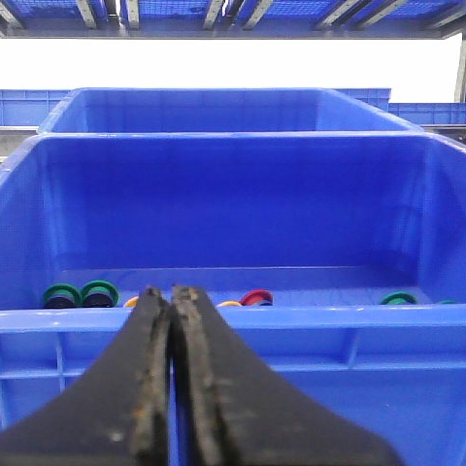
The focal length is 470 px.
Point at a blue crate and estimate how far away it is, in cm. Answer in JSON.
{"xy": [88, 111], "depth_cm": 79.0}
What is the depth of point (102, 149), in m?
0.492
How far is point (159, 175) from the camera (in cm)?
50.5
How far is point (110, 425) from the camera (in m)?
0.060
